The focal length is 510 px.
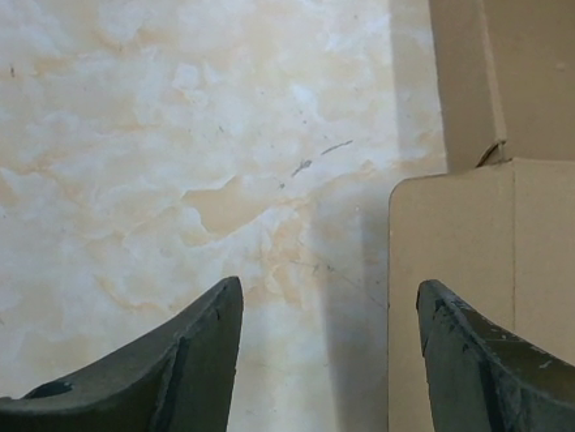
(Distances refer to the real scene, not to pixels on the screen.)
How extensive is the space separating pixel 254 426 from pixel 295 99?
0.171m

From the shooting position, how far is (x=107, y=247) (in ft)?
0.834

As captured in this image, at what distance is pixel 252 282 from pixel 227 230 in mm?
30

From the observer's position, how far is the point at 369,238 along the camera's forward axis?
26.3 cm

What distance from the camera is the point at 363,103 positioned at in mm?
289

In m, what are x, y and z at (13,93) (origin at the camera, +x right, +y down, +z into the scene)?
(-0.142, -0.064, 0.279)

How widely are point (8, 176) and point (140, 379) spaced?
0.220 meters

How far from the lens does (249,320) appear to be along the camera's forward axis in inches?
9.66

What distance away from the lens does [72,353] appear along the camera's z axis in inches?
9.33

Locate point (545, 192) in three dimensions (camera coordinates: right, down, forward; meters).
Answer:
(0.112, -0.010, 0.212)

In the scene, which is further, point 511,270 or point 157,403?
point 511,270

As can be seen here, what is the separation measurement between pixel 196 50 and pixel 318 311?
16.2 centimetres

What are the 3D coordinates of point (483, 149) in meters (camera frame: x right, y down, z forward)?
(0.091, -0.031, 0.229)

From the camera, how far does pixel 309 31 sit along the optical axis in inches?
11.96

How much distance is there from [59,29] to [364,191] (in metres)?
0.191

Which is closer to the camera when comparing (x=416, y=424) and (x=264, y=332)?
(x=416, y=424)

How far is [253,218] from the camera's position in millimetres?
263

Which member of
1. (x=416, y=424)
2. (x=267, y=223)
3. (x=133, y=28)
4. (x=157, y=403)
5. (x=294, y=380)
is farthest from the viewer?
(x=133, y=28)

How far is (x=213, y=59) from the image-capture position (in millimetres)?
293

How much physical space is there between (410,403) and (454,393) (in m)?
0.099

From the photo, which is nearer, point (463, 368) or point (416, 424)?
point (463, 368)

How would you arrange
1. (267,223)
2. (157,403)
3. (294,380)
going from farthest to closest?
(267,223) > (294,380) > (157,403)

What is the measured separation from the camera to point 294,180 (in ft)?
0.889
